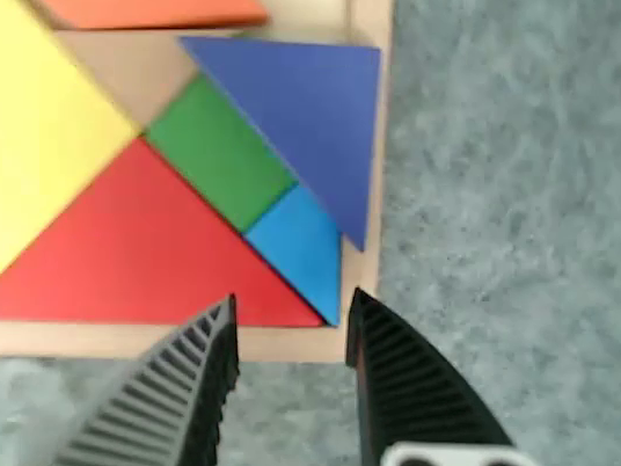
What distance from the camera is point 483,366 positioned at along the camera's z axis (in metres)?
0.15

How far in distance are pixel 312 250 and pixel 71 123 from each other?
0.07 meters

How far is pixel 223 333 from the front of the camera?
0.11 metres

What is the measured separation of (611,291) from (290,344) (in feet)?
0.29

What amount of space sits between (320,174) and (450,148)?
41 millimetres

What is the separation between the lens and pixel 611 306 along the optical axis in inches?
5.84

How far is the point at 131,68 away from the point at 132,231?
0.04 m

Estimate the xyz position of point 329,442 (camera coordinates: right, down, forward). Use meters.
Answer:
(0.005, 0.057, 0.146)

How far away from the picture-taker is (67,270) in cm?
13.6

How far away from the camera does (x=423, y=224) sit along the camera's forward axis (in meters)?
0.15

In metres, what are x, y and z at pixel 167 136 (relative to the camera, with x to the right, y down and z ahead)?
(-0.036, -0.024, 0.129)

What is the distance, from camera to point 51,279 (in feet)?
0.45

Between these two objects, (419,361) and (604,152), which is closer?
(419,361)

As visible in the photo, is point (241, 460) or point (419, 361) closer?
point (419, 361)

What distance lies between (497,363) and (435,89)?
0.08 meters

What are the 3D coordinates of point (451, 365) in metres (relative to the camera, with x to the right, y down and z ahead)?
(0.026, 0.024, 0.099)

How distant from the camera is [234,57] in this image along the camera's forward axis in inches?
4.65

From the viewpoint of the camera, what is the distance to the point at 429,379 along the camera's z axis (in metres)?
0.10

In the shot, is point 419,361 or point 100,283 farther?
point 100,283

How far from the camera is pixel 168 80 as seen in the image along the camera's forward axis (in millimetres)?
128

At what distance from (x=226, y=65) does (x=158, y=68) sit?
2.1 centimetres
